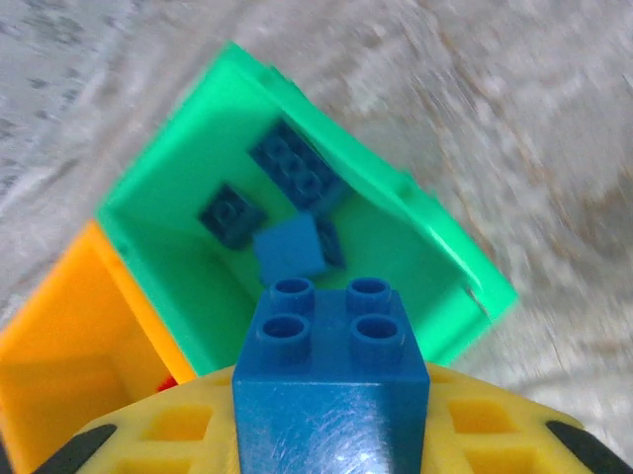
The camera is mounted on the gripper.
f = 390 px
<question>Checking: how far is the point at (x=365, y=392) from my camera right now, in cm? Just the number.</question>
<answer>5.6</answer>
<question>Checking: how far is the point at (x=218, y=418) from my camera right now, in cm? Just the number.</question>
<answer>6.4</answer>
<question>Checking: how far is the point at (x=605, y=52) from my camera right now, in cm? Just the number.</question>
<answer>19.8</answer>
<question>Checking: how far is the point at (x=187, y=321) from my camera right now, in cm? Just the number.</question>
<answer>17.6</answer>
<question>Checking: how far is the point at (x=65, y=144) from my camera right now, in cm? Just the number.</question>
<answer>35.8</answer>
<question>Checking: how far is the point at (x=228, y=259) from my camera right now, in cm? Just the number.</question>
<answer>26.1</answer>
